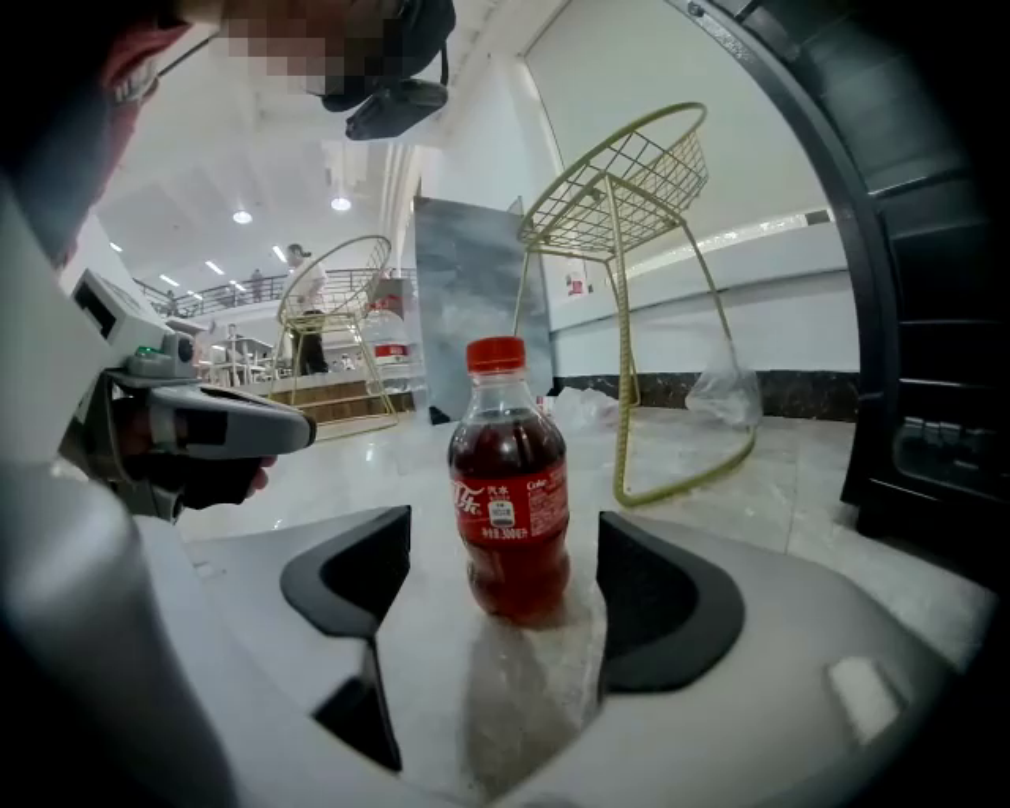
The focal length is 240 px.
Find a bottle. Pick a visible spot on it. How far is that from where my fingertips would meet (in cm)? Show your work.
Where the fingertips would meet: at (486, 504), depth ≈ 10.7 cm
Bottle: at (507, 450), depth ≈ 9.8 cm
Ahead = object depth − fingertip depth = 9.8 − 10.7 = -0.9 cm
Right of the fingertips ≈ 1.0 cm
Down from the fingertips ≈ -2.9 cm
Straight-line distance = √(ahead² + right² + down²) = √((-0.9)² + 1.0² + (-2.9)²) = 3.2 cm
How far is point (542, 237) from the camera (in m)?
0.46
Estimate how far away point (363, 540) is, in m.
0.07
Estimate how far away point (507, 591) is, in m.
0.10
